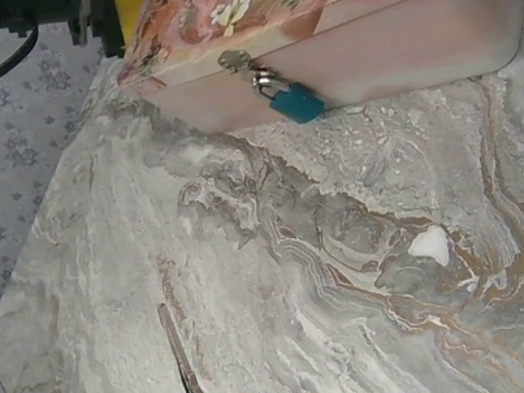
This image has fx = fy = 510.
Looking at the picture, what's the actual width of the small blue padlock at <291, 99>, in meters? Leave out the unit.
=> 0.019
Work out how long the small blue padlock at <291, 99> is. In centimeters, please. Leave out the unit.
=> 4.7
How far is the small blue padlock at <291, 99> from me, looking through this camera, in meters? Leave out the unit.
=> 0.298
